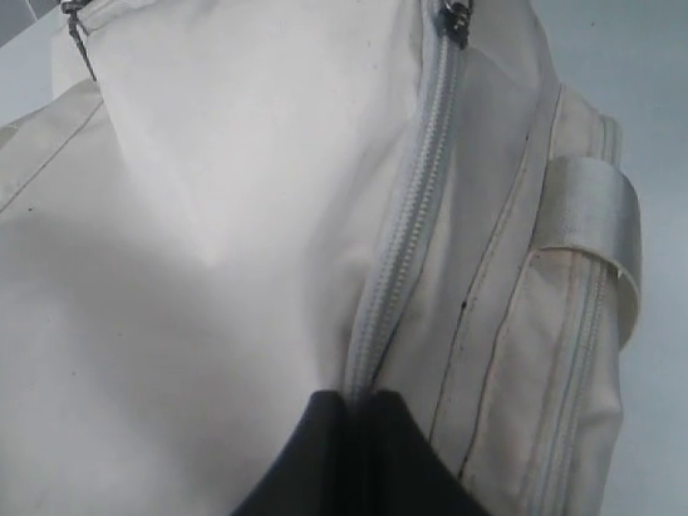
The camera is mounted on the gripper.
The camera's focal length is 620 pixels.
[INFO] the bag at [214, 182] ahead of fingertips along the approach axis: 13.3 centimeters.
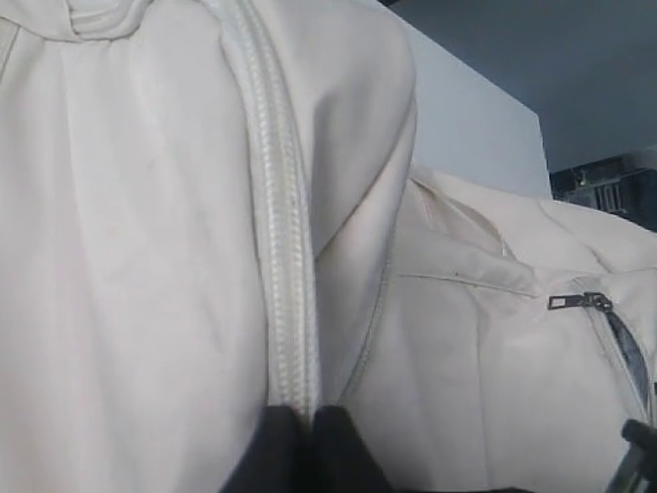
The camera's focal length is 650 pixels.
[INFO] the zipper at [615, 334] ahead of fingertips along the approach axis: 25.4 centimeters.
